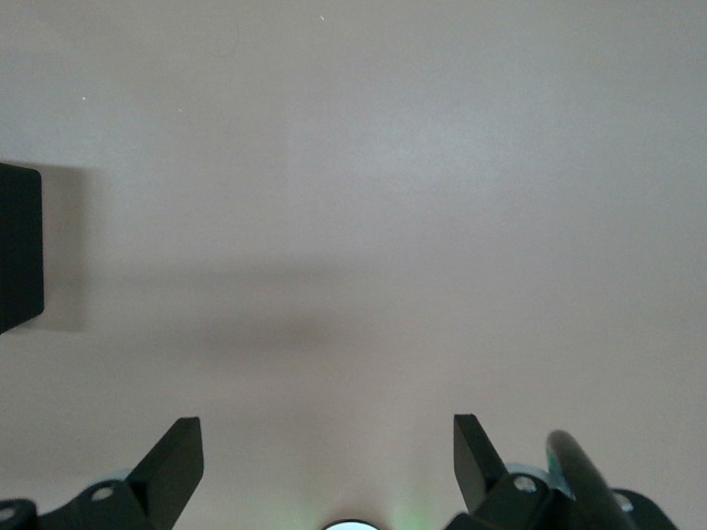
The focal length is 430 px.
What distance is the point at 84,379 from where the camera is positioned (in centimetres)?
68.2

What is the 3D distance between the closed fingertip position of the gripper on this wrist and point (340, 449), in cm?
58.2

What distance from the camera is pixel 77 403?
68.9cm

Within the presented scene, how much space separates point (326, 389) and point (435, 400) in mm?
174

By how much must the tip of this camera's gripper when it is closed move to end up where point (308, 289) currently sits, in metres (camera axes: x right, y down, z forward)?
(-0.062, -0.025, 0.489)

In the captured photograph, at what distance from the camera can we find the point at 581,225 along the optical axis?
63.0 cm

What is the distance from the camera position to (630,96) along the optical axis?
60.0cm

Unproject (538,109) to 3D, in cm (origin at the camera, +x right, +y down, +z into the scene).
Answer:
(26.0, -22.4, 60.5)

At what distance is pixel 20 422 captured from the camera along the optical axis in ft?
2.283

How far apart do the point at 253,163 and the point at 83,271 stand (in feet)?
1.031

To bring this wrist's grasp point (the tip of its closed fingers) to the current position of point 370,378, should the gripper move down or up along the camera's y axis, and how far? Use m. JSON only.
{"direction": "down", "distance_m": 0.116}

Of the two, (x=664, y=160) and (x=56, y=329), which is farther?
(x=56, y=329)

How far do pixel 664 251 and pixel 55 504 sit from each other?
1063 millimetres

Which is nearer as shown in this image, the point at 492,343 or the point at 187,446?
the point at 187,446

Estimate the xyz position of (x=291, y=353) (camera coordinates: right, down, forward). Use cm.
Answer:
(-10.2, 13.6, 66.9)

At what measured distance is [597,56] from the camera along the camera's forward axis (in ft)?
1.945

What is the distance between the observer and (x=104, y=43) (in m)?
0.601

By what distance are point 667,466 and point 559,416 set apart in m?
0.201

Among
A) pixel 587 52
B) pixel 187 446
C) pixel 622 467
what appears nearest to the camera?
pixel 187 446

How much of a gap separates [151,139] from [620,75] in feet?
2.219

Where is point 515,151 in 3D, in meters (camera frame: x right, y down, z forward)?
(0.230, -0.166, 0.615)

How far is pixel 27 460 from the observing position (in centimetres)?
70.6

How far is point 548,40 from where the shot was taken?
1.937 ft

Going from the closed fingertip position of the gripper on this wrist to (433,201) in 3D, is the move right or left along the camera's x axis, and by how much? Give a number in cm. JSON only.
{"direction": "right", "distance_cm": 12.4}

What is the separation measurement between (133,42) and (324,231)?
379 mm

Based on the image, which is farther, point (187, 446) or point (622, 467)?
point (622, 467)

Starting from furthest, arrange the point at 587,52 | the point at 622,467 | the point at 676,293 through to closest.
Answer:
the point at 622,467, the point at 676,293, the point at 587,52
